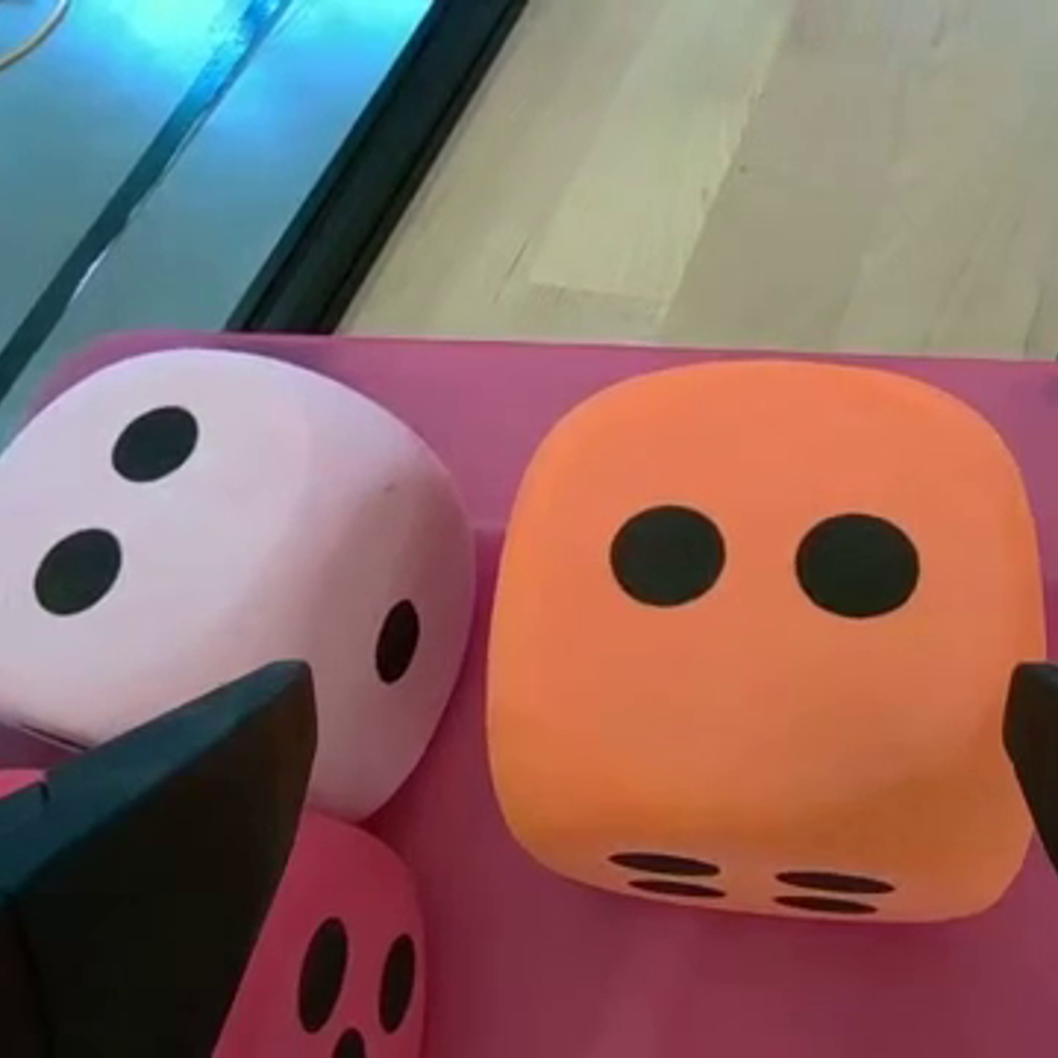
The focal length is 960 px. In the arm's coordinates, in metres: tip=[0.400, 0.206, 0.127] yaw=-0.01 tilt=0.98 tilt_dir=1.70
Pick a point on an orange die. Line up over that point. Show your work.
Orange die: at (765, 674)
Going straight down, the gripper lands at: (673, 778)
Error right in the image ≈ 0.014 m
Error up in the image ≈ 0.013 m
Image right, in the arm's axes = (cos(yaw), sin(yaw)) = (cos(-0.01), sin(-0.01)) = (1.000, -0.010)
Image up, in the arm's axes = (-sin(yaw), cos(yaw)) = (0.010, 1.000)
Move = error right · image right + error up · image up = 0.014 · (1.000, -0.010) + 0.013 · (0.010, 1.000) = (0.014, 0.013) m
Target = tip + move = (0.400, 0.206) + (0.014, 0.013) = (0.414, 0.219) m
Distance to move = √(0.014² + 0.013²) = 0.019 m
Lined up to begin with (within 0.02 m)? 0.019 < 0.02, so yes
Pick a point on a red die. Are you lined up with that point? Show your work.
Red die: at (321, 938)
Going straight down, the gripper lands at: (673, 778)
Error right in the image ≈ -0.060 m
Error up in the image ≈ -0.013 m
Image right, in the arm's axes = (cos(yaw), sin(yaw)) = (cos(-0.01), sin(-0.01)) = (1.000, -0.010)
Image up, in the arm's axes = (-sin(yaw), cos(yaw)) = (0.010, 1.000)
Move = error right · image right + error up · image up = -0.060 · (1.000, -0.010) + (-0.013) · (0.010, 1.000) = (-0.060, -0.012) m
Target = tip + move = (0.400, 0.206) + (-0.060, -0.012) = (0.340, 0.194) m
Distance to move = √((-0.060)² + (-0.012)²) = 0.061 m
Lined up (within 0.02 m)? 0.061 ≥ 0.02, so no
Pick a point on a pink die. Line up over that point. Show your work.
Pink die: at (186, 568)
Going straight down, the gripper lands at: (673, 778)
Error right in the image ≈ -0.080 m
Error up in the image ≈ 0.042 m
Image right, in the arm's axes = (cos(yaw), sin(yaw)) = (cos(-0.01), sin(-0.01)) = (1.000, -0.010)
Image up, in the arm's axes = (-sin(yaw), cos(yaw)) = (0.010, 1.000)
Move = error right · image right + error up · image up = -0.080 · (1.000, -0.010) + 0.042 · (0.010, 1.000) = (-0.080, 0.043) m
Target = tip + move = (0.400, 0.206) + (-0.080, 0.043) = (0.320, 0.249) m
Distance to move = √((-0.080)² + 0.043²) = 0.091 m
Lined up to begin with (within 0.02 m)? 0.091 ≥ 0.02, so no
